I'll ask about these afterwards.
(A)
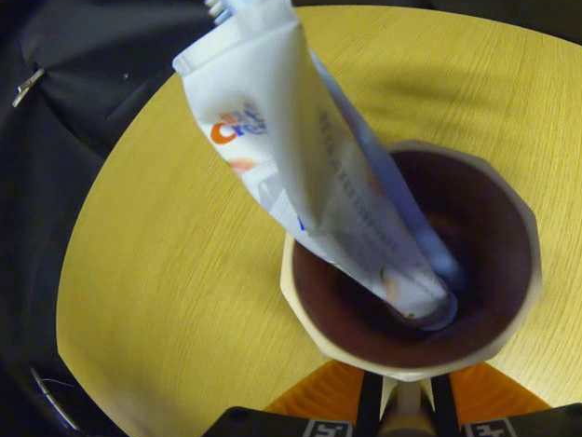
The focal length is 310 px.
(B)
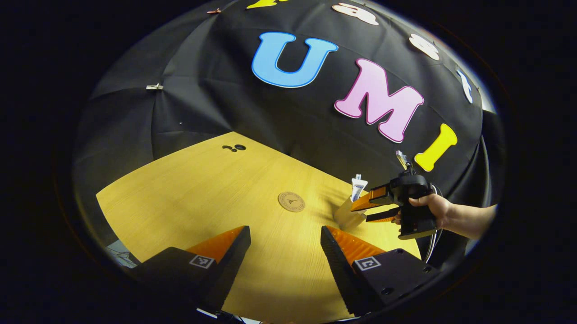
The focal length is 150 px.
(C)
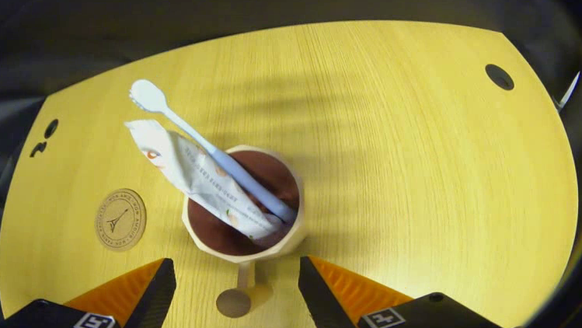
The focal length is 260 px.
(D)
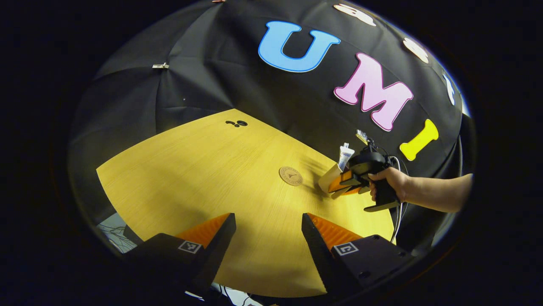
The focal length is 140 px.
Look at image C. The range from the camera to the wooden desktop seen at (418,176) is 23 cm.
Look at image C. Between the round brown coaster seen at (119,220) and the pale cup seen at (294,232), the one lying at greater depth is the round brown coaster.
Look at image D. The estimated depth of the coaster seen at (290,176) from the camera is 45 cm.
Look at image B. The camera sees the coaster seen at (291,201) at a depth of 44 cm.
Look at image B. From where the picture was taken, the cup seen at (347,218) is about 39 cm away.
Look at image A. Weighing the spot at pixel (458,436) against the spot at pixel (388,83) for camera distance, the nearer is the spot at pixel (458,436).
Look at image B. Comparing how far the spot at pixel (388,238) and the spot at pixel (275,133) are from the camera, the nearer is the spot at pixel (388,238).
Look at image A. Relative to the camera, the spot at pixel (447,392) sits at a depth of 8 cm.
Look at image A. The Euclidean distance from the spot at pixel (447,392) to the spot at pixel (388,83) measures 25 cm.
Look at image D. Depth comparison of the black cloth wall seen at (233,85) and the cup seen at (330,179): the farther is the black cloth wall.
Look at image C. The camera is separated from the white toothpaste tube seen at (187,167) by 13 cm.
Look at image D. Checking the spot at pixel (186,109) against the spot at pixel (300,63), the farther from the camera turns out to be the spot at pixel (186,109).
